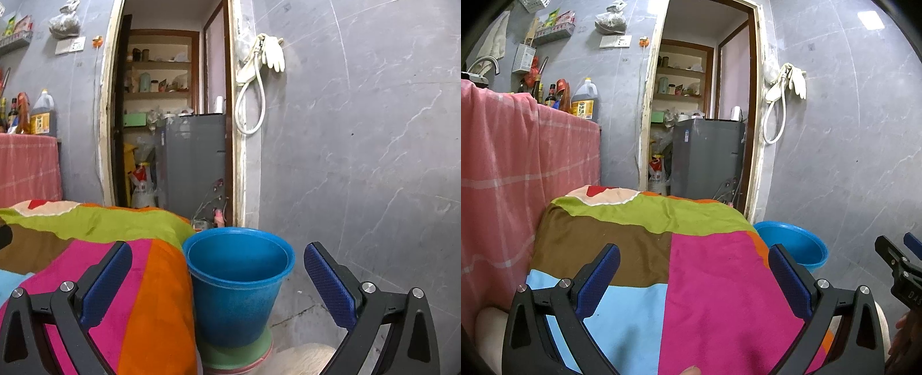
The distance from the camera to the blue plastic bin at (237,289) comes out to 13.6 inches.
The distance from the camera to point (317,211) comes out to 30.6 inches.
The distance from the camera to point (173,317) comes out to 8.5 inches.
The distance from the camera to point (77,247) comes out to 11.4 inches.
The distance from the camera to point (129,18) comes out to 50.8 inches.
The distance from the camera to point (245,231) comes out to 22.9 inches.
